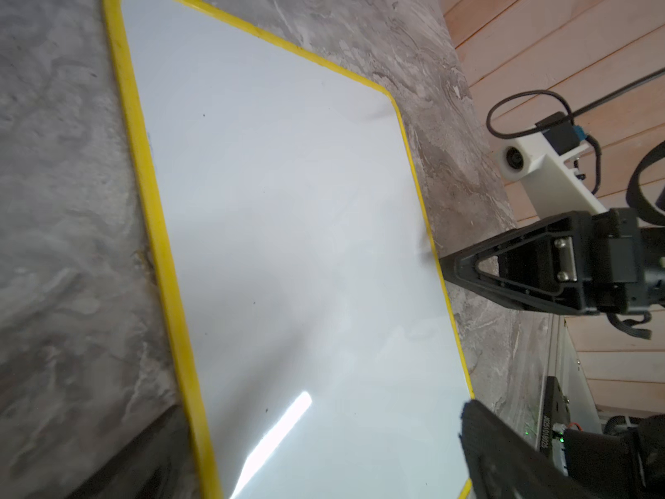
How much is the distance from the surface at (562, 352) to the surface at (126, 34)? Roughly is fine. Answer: My estimate is 67 cm.
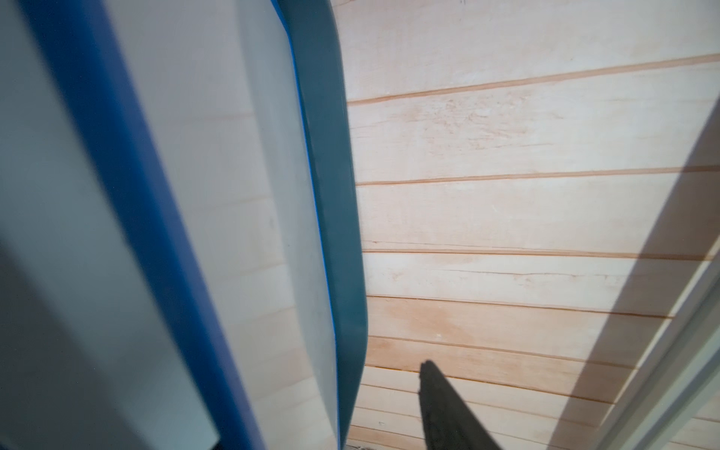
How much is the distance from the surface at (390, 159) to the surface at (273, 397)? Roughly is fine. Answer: My estimate is 18 cm.
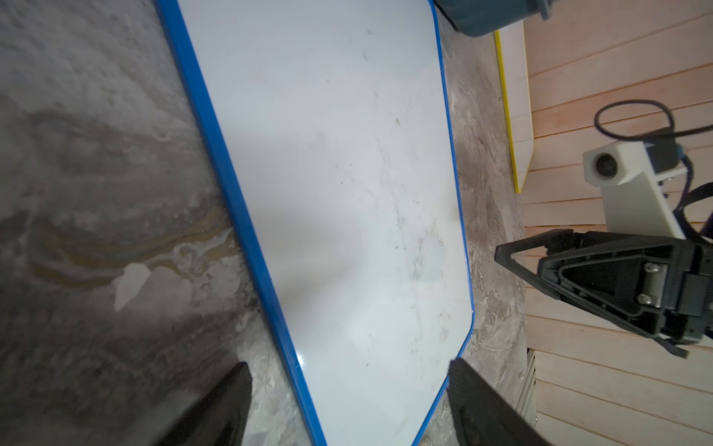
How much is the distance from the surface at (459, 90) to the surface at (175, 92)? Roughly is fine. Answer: My estimate is 26 cm.
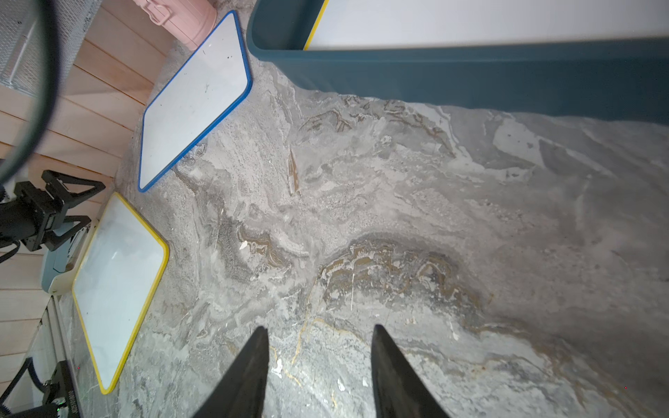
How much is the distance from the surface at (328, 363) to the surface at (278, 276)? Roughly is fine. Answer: My estimate is 8 cm.
